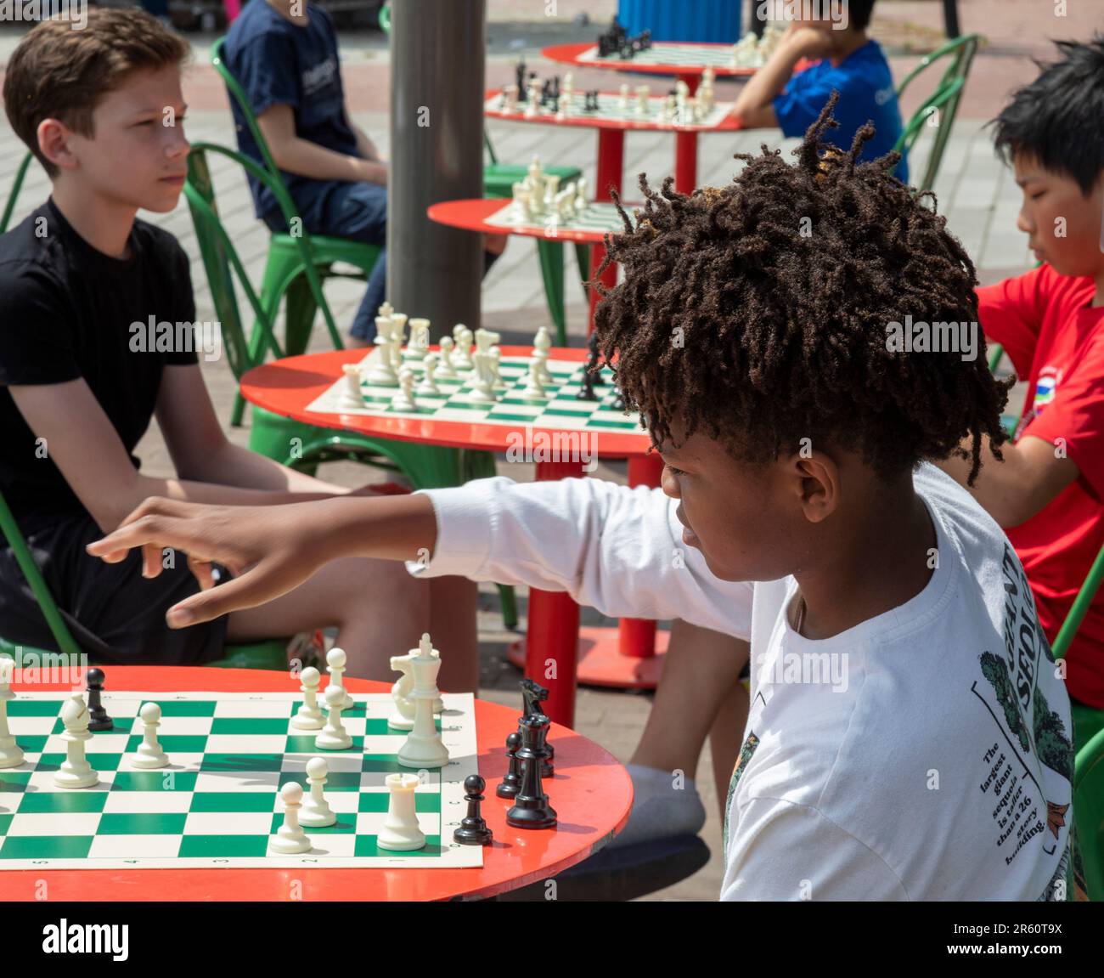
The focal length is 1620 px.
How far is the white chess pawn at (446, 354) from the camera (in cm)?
351.4
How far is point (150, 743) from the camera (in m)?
1.897
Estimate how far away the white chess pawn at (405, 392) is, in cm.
324.8
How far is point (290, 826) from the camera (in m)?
1.686
